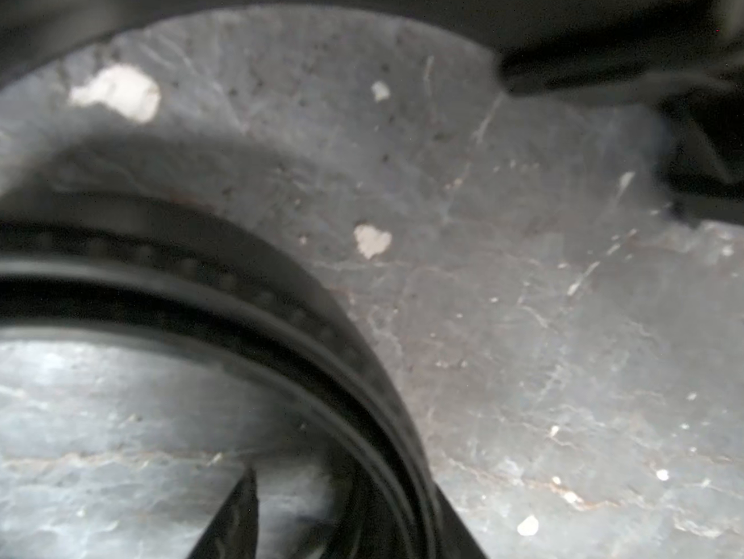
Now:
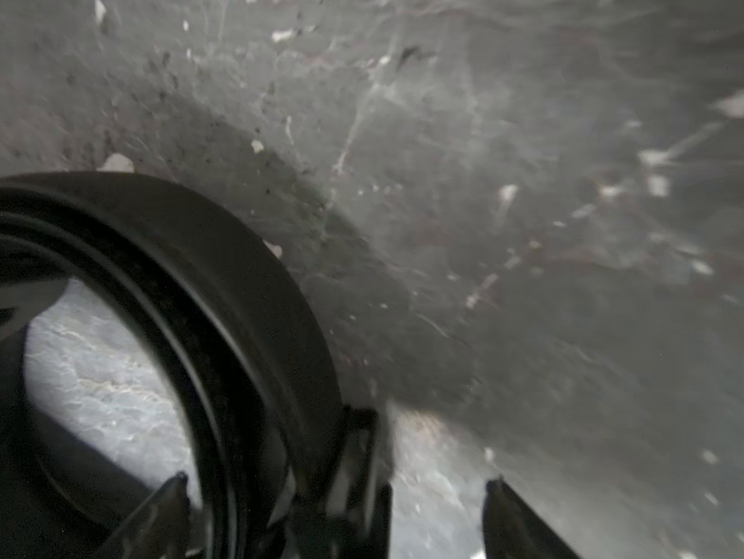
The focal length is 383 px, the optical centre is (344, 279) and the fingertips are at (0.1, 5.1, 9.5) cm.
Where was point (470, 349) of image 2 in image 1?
[562, 336]
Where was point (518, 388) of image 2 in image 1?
[590, 366]
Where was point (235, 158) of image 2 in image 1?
[346, 105]
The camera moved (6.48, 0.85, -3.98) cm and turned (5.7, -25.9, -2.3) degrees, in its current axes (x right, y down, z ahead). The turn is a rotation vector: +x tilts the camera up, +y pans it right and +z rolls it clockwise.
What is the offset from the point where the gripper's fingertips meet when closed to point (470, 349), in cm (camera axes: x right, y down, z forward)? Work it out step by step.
Match in image 1: (562, 336)
Lens distortion: small
Without the rotation = (562, 336) rotated by (-5.7, 25.9, 2.3) degrees = (911, 438)
Disparity in x = 911 - 470 = 441 px
Pixels from centre = 911 - 344 = 567 px
Depth = (focal length * move right - pixels from centre * move ahead) / disparity = (383 * 6.48 - 567 * (-3.98)) / 441 = (2481.84 - (-2256.66)) / 441 = 4738.5 / 441 = 10.7 cm
Right of the camera ~ 3.5 cm
Down from the camera ~ 1.8 cm
From the fingertips = (right, down, depth) - fingertips = (3.5, 1.8, 10.7) - (0.1, 5.1, 9.5) = (3.4, -3.3, 1.2) cm
Is that point where the fingertips would close? no
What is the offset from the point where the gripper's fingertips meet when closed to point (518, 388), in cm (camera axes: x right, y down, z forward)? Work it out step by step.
Match in image 1: (590, 366)
Lens distortion: small
Without the rotation = (590, 366) rotated by (-5.7, 25.9, 2.3) degrees = (987, 499)
Disparity in x = 987 - 518 = 469 px
Pixels from centre = 987 - 344 = 643 px
Depth = (focal length * move right - pixels from centre * move ahead) / disparity = (383 * 6.48 - 643 * (-3.98)) / 469 = (2481.84 - (-2559.14)) / 469 = 5040.98 / 469 = 10.7 cm
Right of the camera ~ 4.9 cm
Down from the camera ~ 2.8 cm
From the fingertips = (right, down, depth) - fingertips = (4.9, 2.8, 10.7) - (0.1, 5.1, 9.5) = (4.8, -2.3, 1.2) cm
Is that point where the fingertips would close? no
